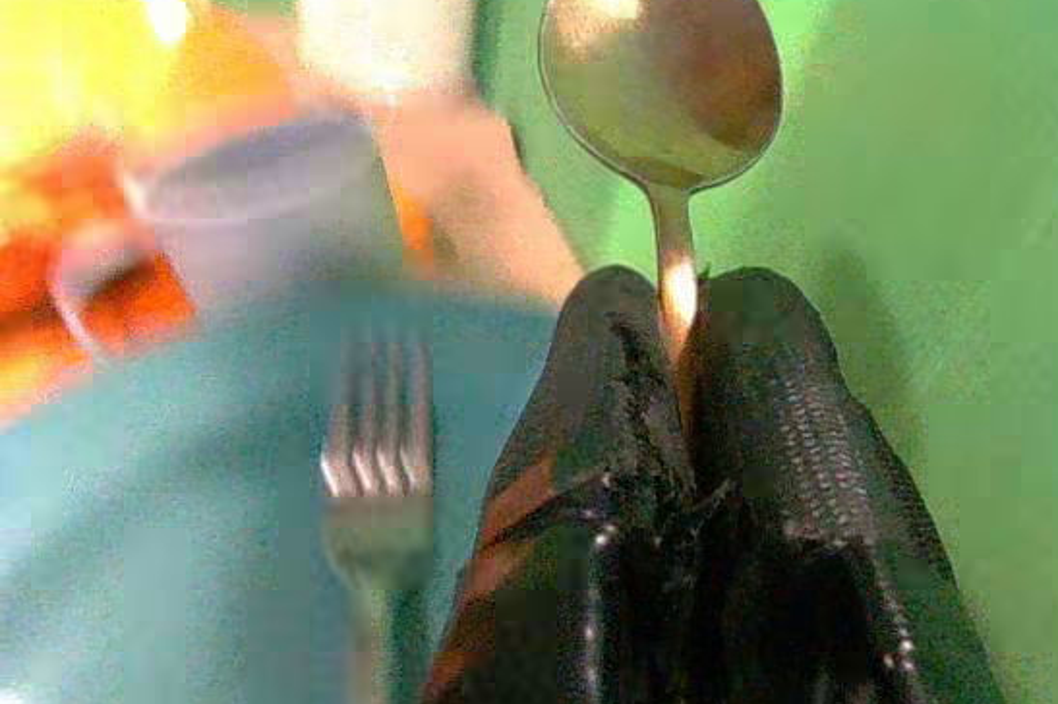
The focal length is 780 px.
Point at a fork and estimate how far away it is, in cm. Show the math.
Pixel: (376, 461)
Endpoints: (325, 522), (430, 522)
Apparent span = 430 - 325 = 105 px
Real span ≈ 2.4 cm
Depth = focal length · real span / apparent span = 780 · 2.4 / 105 = 17.8 cm
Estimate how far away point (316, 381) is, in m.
0.195
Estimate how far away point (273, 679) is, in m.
0.162
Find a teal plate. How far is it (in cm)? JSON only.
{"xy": [169, 586], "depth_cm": 16.7}
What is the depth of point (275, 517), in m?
0.179
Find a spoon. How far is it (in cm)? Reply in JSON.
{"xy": [654, 47], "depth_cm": 11.7}
